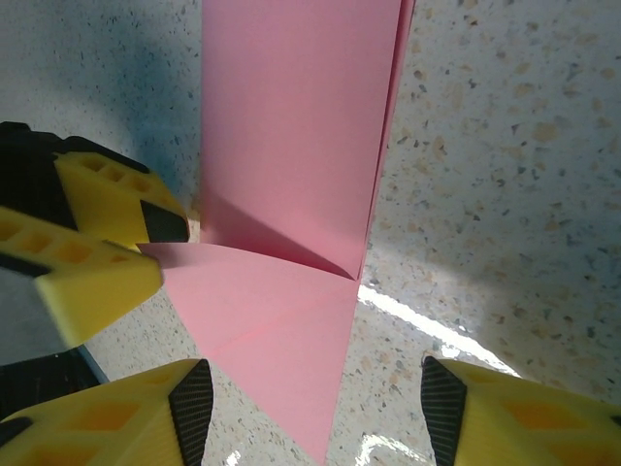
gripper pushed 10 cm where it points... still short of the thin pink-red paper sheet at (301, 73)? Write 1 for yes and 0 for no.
0
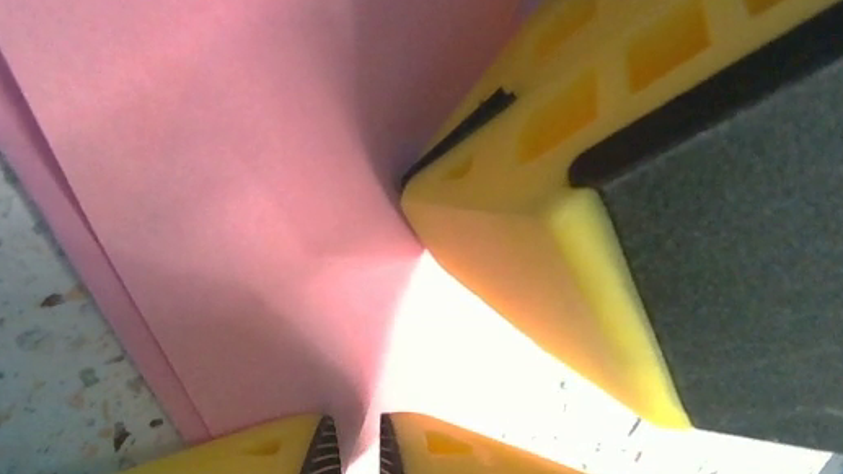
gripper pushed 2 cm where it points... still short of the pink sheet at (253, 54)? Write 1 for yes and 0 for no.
0
